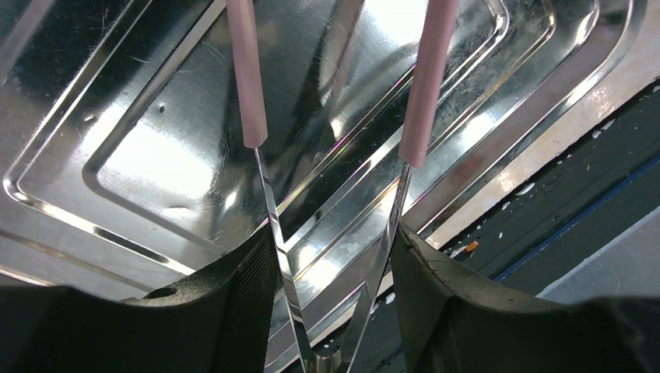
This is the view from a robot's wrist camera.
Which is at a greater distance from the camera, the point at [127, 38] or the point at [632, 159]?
the point at [632, 159]

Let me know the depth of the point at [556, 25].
approx. 18.0 centimetres

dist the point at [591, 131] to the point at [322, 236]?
approx. 19.7 centimetres

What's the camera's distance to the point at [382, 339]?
approx. 27.6 centimetres

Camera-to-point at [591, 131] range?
approx. 22.8 centimetres

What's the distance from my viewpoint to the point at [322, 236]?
approx. 20.9 centimetres

